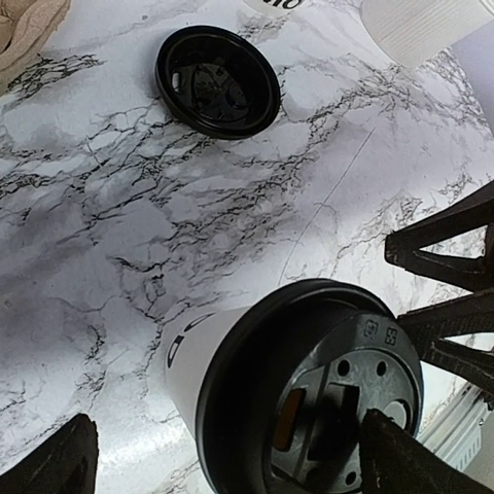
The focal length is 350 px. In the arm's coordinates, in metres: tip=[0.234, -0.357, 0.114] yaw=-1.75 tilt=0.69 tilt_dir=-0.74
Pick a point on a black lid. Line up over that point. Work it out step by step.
Black lid: at (218, 84)
Spot straight below the gripper: (226, 434)
Offset right in the image ≈ 0.041 m, after correcting for the viewing angle (in raw pixels, the point is left of the landing spot)
Offset up in the image ≈ 0.189 m
Image right, in the arm's axes = (cos(yaw), sin(yaw)) = (cos(-1.75), sin(-1.75)) = (-0.178, -0.984)
Image up, in the arm's axes = (-sin(yaw), cos(yaw)) = (0.984, -0.178)
Move = offset right × image right + offset up × image up = 0.041 × (-0.178, -0.984) + 0.189 × (0.984, -0.178) = (0.179, -0.074) m
Target = tip + move = (0.234, -0.357) + (0.179, -0.074) = (0.413, -0.431) m
Distance to move = √(0.179² + (-0.074)²) = 0.194 m
Lined up already (within 0.02 m)? 0.194 ≥ 0.02, so no
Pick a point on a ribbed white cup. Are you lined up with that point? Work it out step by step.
Ribbed white cup: at (413, 30)
Spot straight below the gripper: (226, 434)
Offset right in the image ≈ 0.250 m
Offset up in the image ≈ 0.314 m
Image right, in the arm's axes = (cos(yaw), sin(yaw)) = (cos(-1.75), sin(-1.75)) = (-0.178, -0.984)
Image up, in the arm's axes = (-sin(yaw), cos(yaw)) = (0.984, -0.178)
Move = offset right × image right + offset up × image up = 0.250 × (-0.178, -0.984) + 0.314 × (0.984, -0.178) = (0.264, -0.302) m
Target = tip + move = (0.234, -0.357) + (0.264, -0.302) = (0.498, -0.659) m
Distance to move = √(0.264² + (-0.302)²) = 0.401 m
Lined up (within 0.02 m)? 0.401 ≥ 0.02, so no
